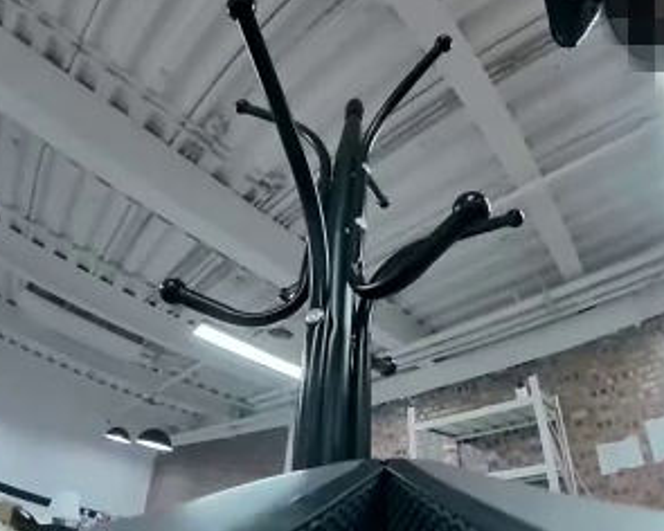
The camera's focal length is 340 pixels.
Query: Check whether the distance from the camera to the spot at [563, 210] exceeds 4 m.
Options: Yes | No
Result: No
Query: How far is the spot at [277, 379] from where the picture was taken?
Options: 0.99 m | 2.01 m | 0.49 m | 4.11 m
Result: 4.11 m
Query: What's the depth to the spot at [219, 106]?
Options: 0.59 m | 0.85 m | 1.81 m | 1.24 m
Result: 1.81 m
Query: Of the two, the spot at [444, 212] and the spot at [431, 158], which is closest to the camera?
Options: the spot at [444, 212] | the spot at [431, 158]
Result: the spot at [431, 158]
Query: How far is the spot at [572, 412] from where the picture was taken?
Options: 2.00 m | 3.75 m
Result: 2.00 m
